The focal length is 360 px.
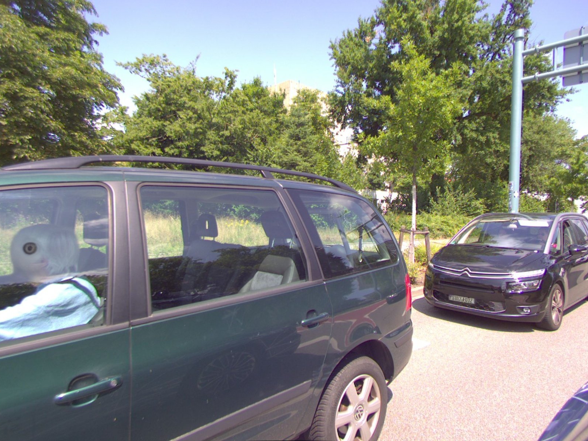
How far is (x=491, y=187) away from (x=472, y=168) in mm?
12625

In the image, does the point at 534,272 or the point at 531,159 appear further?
the point at 531,159

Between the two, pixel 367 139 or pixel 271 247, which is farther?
pixel 367 139

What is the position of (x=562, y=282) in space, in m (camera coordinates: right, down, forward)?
(3.88, 0.87, 5.33)

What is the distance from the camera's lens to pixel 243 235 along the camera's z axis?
2264mm

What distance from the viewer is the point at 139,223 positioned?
5.30 feet

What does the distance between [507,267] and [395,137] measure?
444 centimetres

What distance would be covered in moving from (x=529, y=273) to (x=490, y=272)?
0.47m

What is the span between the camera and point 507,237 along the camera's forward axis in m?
6.84

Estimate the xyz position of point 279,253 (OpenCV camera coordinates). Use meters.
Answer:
(-0.15, 0.32, 3.71)

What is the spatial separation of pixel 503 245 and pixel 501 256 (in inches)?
18.1

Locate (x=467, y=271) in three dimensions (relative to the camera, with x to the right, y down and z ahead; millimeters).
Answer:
(2431, 693, 5157)

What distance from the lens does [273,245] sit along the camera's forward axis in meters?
3.70

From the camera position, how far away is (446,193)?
22.7 metres

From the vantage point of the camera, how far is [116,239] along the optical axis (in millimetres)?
2208

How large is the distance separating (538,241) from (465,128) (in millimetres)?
18916

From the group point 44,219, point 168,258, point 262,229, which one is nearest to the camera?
point 44,219

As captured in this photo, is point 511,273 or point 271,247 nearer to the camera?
point 271,247

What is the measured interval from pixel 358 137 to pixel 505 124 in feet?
72.1

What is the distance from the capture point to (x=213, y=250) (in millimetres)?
3371

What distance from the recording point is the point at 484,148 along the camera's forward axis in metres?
23.7

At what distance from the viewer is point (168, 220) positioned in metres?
1.63

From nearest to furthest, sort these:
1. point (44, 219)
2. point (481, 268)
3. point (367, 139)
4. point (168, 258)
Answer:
point (44, 219) < point (168, 258) < point (481, 268) < point (367, 139)
